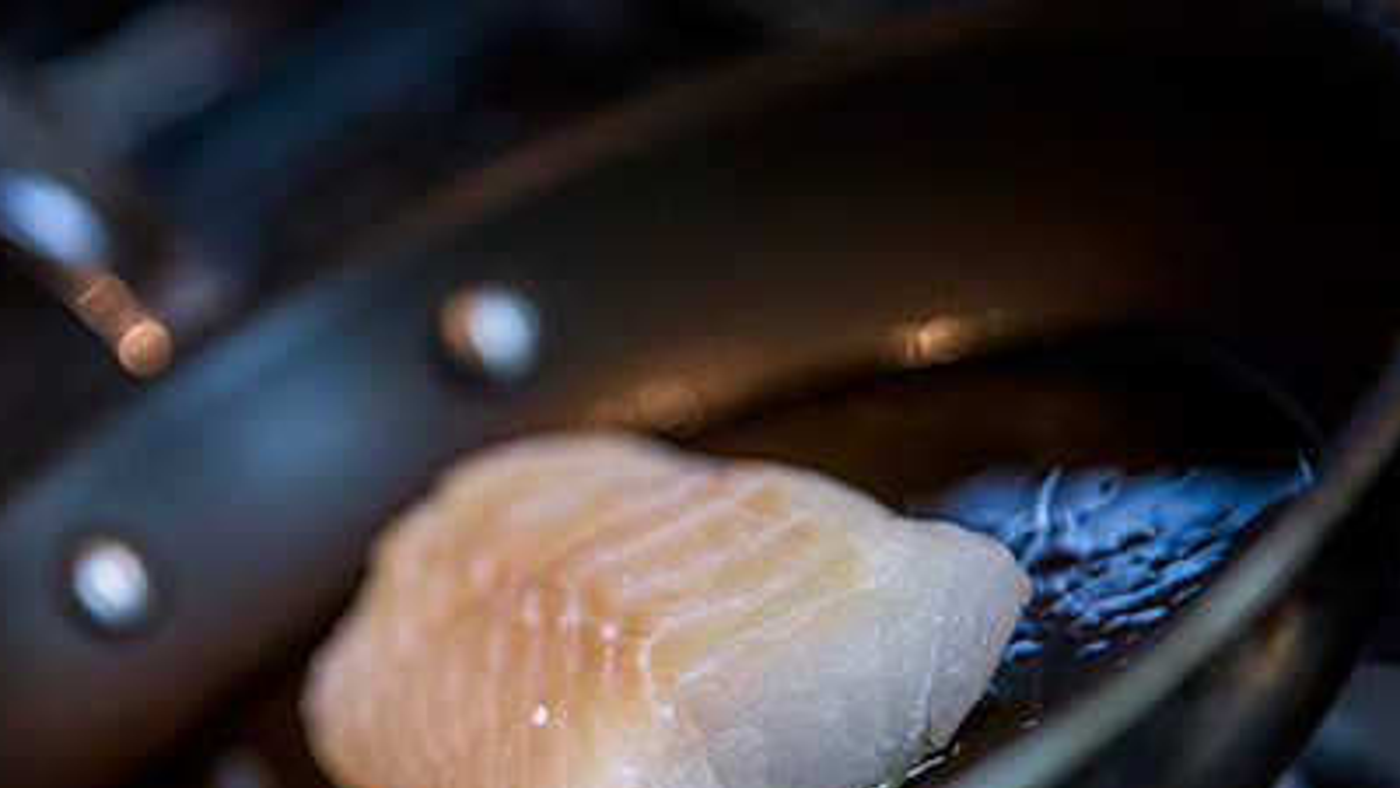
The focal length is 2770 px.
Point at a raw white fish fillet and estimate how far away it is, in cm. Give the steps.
Position in the image: (645, 681)
Endpoints: (309, 737), (1023, 604)
Apparent span = √((1023 − 309)² + (737 − 604)²) = 726 px
Actual span ≈ 10.0 cm
Depth = focal length × actual span / apparent span = 2770 × 10.0 / 726 = 38.2 cm
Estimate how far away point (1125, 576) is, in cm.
38.5
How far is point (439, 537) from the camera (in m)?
0.428
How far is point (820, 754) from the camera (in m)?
0.371
